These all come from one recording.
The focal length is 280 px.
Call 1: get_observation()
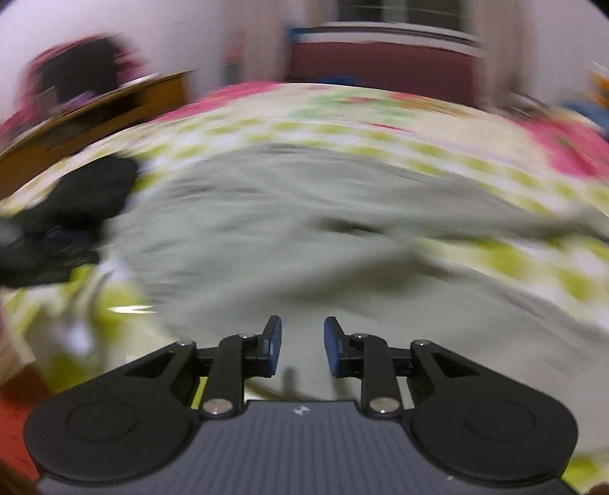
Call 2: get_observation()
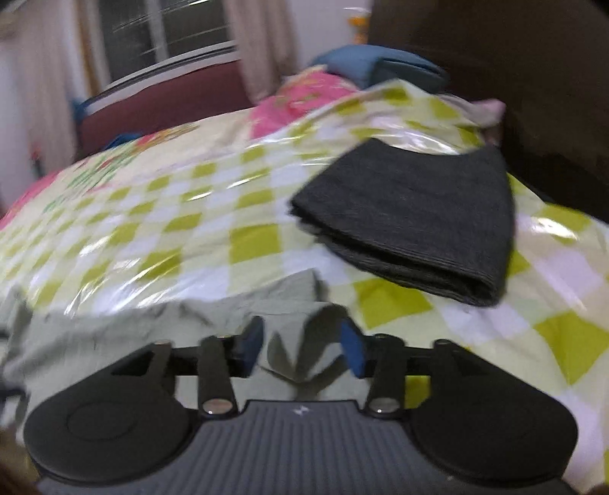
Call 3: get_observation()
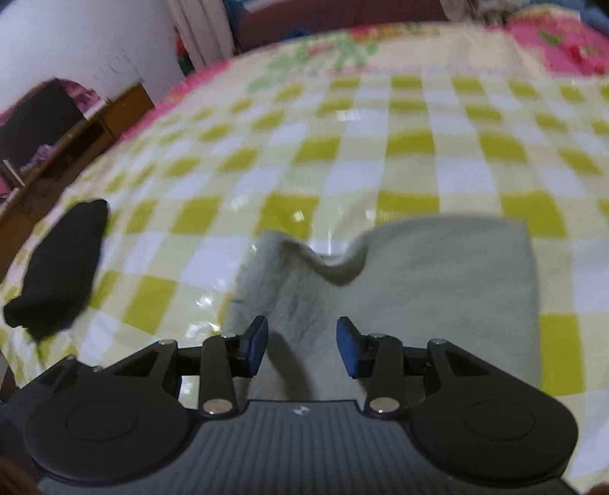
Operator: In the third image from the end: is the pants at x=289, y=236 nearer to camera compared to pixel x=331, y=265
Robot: No
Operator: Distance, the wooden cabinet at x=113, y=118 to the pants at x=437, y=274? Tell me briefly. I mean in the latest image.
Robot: Roughly 1680 mm.
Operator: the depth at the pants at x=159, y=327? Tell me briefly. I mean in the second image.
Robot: Estimated at 224 mm.
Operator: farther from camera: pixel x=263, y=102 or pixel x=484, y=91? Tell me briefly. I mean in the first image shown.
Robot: Pixel x=484, y=91, I'd say.
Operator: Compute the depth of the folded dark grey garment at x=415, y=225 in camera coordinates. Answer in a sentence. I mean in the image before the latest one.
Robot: It's roughly 243 mm from the lens.
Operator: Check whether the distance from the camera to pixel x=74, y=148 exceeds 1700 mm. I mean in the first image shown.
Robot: No
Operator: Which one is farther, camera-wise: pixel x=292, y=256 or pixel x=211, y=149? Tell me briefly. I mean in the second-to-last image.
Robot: Pixel x=211, y=149, I'd say.
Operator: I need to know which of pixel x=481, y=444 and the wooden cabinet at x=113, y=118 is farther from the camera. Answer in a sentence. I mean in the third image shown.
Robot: That would be the wooden cabinet at x=113, y=118.
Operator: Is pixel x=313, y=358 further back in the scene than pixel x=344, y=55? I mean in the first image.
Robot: No
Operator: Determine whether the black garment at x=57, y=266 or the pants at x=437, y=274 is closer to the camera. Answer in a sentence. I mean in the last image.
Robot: Pretty sure it's the pants.
